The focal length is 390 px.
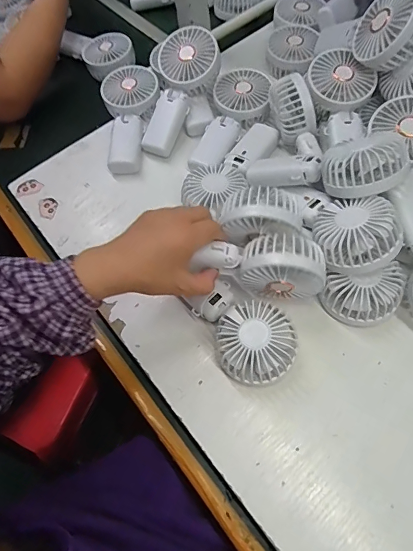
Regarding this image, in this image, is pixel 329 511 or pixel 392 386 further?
pixel 392 386

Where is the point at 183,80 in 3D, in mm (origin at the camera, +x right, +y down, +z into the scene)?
(-33, -284, 574)

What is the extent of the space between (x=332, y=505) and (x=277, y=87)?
19.59 inches

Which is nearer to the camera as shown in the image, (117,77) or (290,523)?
(290,523)

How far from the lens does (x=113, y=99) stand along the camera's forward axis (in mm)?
607

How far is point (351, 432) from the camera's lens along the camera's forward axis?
0.390m

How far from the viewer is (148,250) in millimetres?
361

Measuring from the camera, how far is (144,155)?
580 millimetres

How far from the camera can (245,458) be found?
39.0 centimetres

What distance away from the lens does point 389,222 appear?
39.1 centimetres

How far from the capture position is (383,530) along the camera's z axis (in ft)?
1.162

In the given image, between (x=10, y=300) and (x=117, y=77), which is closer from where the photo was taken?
(x=10, y=300)

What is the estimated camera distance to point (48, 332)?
1.095 feet

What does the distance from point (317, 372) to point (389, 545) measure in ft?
0.523

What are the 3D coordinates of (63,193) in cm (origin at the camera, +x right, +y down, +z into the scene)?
(-20.7, -11.9, 57.0)

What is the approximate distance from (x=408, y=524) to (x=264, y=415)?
155 mm

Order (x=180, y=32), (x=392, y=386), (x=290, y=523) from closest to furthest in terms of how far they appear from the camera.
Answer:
(x=290, y=523) < (x=392, y=386) < (x=180, y=32)

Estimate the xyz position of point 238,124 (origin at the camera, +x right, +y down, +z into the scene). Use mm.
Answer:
(46, -218, 571)

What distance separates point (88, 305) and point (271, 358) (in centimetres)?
18.3

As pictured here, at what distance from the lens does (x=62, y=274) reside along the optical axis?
0.346 m

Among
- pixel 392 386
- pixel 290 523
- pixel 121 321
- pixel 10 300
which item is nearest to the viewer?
pixel 10 300

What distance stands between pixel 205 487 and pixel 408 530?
189 millimetres

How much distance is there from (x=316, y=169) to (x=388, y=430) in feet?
0.946
